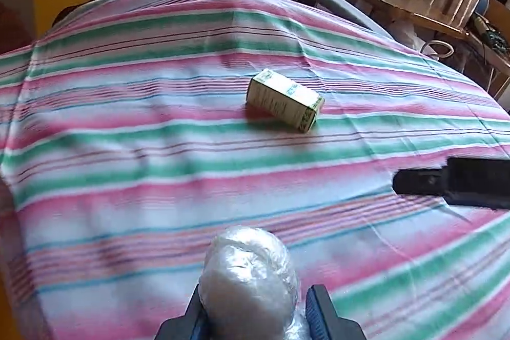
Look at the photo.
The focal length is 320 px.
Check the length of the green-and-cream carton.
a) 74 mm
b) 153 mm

a)

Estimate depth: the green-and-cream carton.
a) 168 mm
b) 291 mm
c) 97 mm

b)

